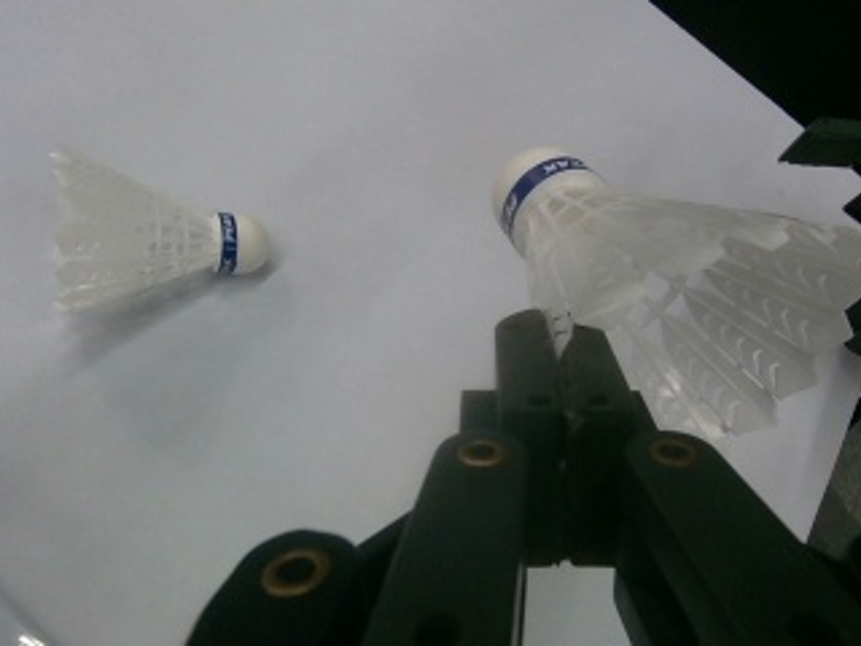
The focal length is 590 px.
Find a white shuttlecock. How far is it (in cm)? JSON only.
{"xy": [141, 240], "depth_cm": 21.6}
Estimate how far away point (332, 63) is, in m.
0.331
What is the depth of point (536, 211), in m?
0.128
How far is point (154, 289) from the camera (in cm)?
24.9
